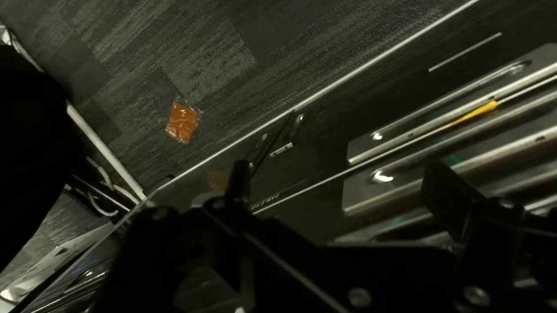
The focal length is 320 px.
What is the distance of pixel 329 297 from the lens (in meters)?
0.071

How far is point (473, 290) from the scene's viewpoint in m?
0.071

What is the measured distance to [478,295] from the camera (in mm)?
70
